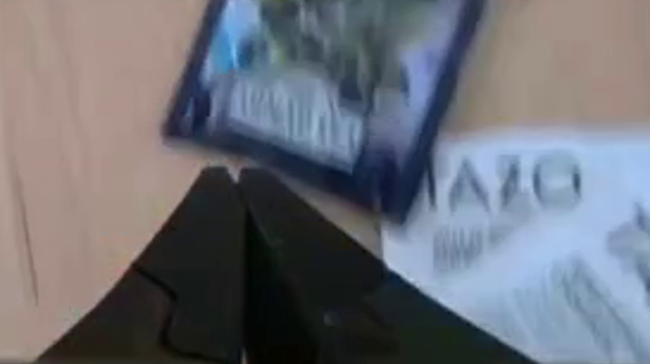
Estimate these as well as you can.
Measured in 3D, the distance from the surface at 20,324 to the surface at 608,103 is 16 cm.
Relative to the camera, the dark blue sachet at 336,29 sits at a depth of 19 cm.
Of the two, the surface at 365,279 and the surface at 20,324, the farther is the surface at 20,324.
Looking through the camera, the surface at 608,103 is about 19 cm away.
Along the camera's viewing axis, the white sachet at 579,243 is 18 cm out.
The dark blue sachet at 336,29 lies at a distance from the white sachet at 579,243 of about 7 cm.
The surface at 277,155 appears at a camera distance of 19 cm.
